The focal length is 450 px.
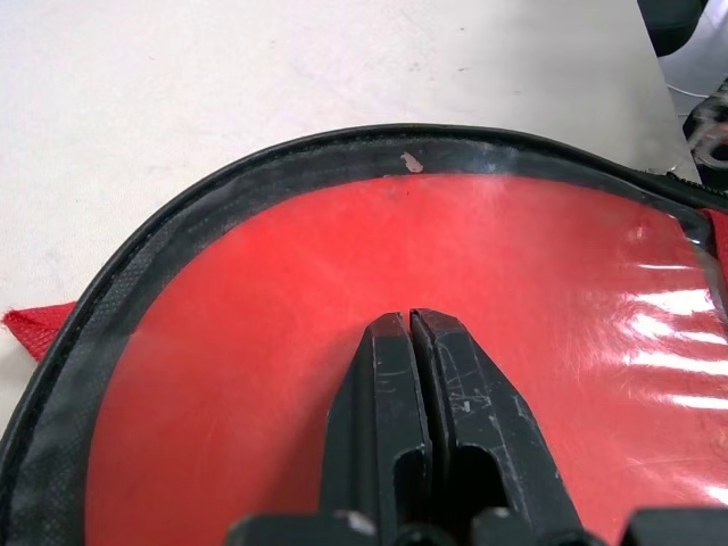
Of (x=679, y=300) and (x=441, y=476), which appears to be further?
(x=679, y=300)

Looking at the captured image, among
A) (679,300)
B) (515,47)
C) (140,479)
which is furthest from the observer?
(515,47)

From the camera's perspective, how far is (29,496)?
8.4 centimetres

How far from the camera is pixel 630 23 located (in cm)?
21.8

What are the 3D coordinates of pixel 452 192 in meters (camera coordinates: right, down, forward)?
(0.026, -0.025, 0.133)

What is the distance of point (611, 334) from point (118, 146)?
0.175 metres

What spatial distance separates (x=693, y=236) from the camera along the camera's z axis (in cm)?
13.0

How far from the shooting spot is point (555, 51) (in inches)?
8.00

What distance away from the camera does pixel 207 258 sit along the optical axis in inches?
4.55

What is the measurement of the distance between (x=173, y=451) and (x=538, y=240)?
0.349ft

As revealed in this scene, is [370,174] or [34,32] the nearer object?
[370,174]

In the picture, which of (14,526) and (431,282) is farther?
(431,282)

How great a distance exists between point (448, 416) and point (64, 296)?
119mm

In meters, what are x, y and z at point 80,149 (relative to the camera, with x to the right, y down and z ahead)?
(-0.106, -0.047, 0.163)

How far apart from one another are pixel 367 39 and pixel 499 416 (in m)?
0.198

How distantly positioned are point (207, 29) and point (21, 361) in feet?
0.573

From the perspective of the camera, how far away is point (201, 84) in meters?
0.188

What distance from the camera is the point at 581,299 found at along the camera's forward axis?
0.382 feet

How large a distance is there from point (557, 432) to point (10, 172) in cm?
19.3

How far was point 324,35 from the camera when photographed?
210 mm

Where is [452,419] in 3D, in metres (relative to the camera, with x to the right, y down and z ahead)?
(0.012, 0.020, 0.063)

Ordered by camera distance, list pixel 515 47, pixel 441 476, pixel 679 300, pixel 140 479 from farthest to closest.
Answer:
pixel 515 47 > pixel 679 300 > pixel 140 479 > pixel 441 476

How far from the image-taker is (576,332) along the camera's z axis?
0.110 metres
